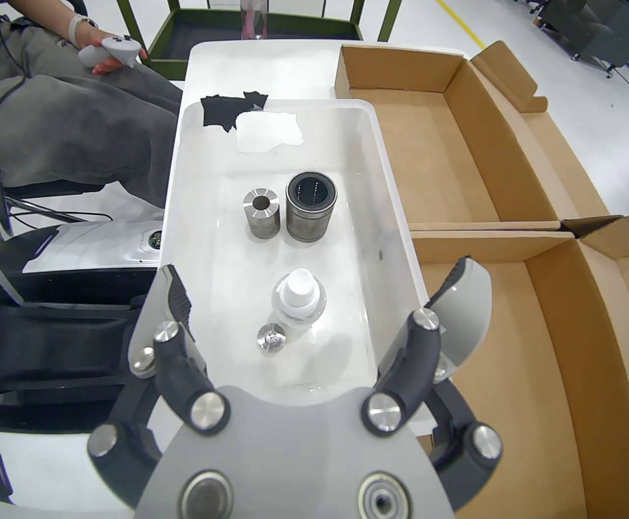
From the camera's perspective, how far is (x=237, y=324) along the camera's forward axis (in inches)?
9.77

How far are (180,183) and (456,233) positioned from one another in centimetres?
26.0

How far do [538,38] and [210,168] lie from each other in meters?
3.76

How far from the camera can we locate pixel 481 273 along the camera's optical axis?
0.298 feet

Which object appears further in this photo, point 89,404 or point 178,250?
point 89,404

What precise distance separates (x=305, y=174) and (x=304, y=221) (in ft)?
0.16

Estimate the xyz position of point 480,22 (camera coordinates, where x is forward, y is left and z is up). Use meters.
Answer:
(1.998, -1.681, 2.199)

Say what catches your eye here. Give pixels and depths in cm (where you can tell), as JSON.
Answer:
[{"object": "central bore", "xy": [261, 203], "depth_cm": 25.6}, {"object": "small silver disc", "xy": [271, 338]}, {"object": "white paper scrap", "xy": [269, 130], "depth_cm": 26.4}]

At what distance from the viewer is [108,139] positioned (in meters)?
0.42

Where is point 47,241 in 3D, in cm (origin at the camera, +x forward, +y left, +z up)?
(50.4, 59.7, 2.3)

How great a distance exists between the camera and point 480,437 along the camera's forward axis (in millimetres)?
62

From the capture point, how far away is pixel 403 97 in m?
0.40

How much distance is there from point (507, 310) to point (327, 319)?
0.718ft

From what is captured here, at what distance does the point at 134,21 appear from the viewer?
50.8 centimetres

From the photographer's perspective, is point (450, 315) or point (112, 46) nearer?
point (450, 315)

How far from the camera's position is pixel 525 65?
1.76 m

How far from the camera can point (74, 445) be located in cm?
36.1

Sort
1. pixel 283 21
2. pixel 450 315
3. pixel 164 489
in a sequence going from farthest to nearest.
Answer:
pixel 283 21, pixel 450 315, pixel 164 489
